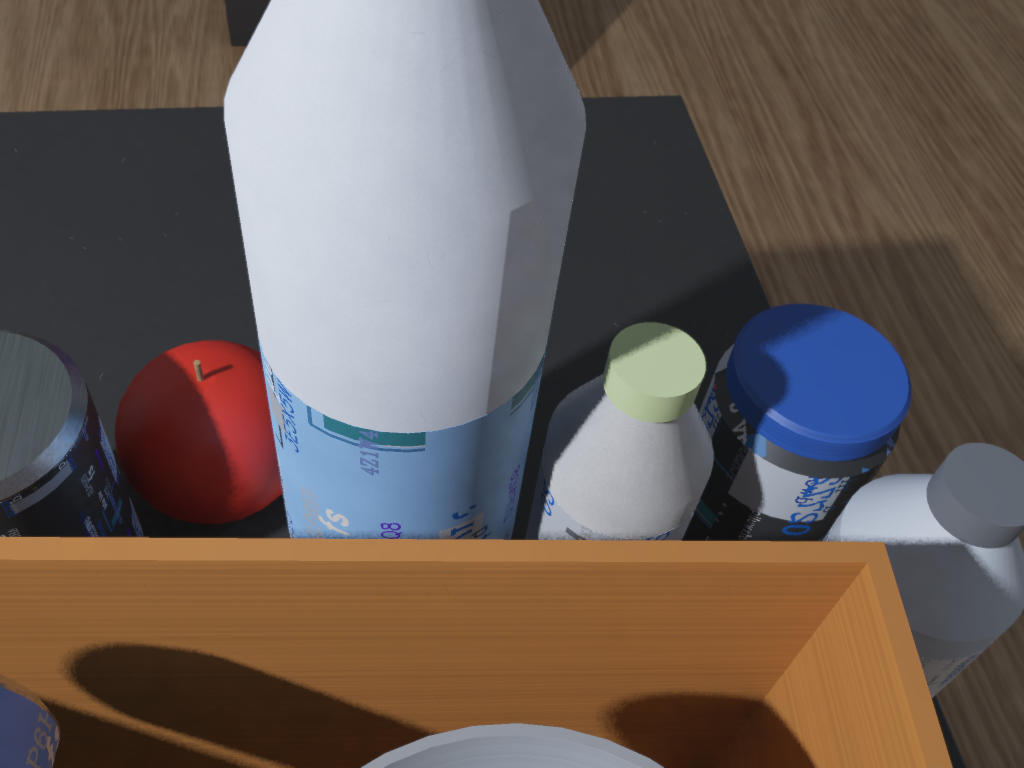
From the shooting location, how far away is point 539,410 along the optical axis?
488 mm

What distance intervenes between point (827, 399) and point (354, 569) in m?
0.196

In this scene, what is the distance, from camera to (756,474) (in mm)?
378

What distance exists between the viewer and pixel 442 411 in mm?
279

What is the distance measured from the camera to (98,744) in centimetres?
33.1

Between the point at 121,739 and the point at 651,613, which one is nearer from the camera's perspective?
the point at 651,613

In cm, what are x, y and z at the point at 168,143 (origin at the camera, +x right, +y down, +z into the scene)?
(-19.6, -13.7, 58.1)

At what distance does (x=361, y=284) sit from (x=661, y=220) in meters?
0.368

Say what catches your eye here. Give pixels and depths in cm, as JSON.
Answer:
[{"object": "bottle", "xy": [627, 445], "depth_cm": 32.4}]

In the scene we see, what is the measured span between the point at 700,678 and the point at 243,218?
188mm

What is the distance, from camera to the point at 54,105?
158.9 centimetres

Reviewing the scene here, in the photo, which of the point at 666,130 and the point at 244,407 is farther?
the point at 666,130

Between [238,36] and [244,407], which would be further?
[238,36]

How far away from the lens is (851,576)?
260 mm

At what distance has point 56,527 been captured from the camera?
34.1cm

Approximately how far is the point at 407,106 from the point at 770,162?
154.7 cm

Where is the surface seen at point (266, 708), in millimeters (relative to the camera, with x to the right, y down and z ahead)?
(-75, 99, 313)

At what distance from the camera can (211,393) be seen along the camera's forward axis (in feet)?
1.284
